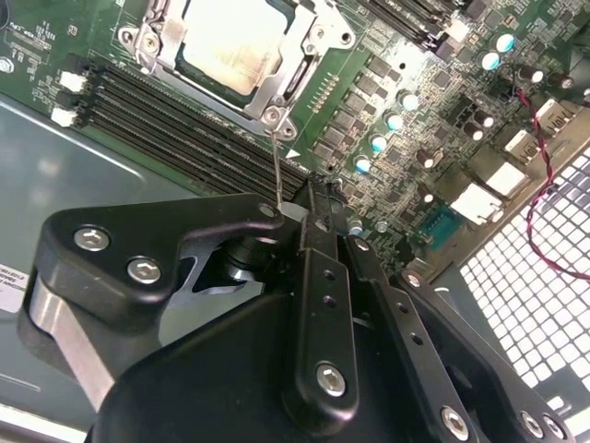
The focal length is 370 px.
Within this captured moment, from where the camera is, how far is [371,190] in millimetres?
221

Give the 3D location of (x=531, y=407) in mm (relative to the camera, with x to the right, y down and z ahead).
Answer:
(54, 42, 82)

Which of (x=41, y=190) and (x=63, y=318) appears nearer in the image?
(x=63, y=318)

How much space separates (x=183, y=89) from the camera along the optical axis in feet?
0.63

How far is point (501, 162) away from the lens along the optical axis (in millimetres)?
184

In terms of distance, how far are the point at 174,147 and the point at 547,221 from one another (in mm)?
195

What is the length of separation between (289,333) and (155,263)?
30 mm

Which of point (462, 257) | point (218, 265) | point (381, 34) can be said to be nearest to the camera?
point (218, 265)

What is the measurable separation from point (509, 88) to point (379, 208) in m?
0.09

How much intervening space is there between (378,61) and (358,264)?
0.383 feet

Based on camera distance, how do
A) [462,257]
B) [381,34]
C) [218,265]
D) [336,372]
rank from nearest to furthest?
[336,372] → [218,265] → [381,34] → [462,257]

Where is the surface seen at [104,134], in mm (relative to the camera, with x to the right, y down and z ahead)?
(-107, -49, 207)

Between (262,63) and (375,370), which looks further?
(262,63)

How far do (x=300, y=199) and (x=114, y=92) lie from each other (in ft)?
0.40

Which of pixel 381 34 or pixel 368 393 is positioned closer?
pixel 368 393

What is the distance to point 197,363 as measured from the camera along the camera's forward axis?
0.203ft

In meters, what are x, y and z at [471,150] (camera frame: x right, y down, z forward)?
(0.101, -0.039, 0.206)

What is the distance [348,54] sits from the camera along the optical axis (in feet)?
0.60

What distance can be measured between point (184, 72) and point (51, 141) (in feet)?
0.29

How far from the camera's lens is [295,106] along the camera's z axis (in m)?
0.20

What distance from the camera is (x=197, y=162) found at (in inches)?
8.42

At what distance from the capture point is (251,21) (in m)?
0.17

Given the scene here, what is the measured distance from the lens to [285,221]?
0.390 feet
